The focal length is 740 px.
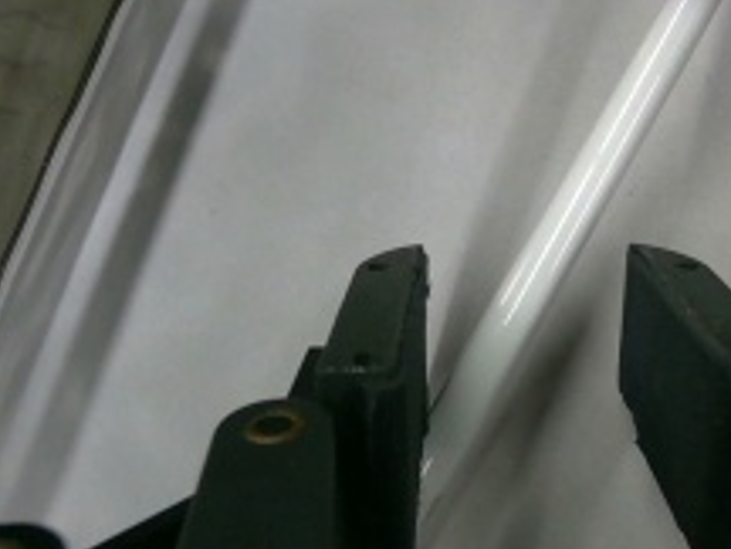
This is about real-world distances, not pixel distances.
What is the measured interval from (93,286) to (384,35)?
69 millimetres

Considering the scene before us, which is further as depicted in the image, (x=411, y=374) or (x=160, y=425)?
(x=160, y=425)

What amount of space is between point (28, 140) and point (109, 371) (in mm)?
43

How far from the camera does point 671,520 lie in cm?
10.3

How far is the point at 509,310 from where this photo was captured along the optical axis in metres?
0.09

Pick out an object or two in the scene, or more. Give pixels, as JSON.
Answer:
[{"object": "slim shiny metal rod", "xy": [614, 137]}]

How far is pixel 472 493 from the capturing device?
112mm

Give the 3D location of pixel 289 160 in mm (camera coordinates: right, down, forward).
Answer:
(-13, -20, 134)

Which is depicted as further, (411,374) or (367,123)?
(367,123)

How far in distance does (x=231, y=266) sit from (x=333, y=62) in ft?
0.14

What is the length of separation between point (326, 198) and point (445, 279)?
2.6 cm

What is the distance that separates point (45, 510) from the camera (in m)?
0.13

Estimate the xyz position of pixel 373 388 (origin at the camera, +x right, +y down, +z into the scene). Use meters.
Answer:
(0.001, 0.010, 0.068)

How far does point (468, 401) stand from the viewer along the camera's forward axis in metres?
0.09

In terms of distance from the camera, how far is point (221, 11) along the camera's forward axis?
14.6 cm

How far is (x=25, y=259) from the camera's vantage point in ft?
0.46

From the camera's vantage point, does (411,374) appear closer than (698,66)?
Yes

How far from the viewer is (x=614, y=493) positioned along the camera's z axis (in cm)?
10.6
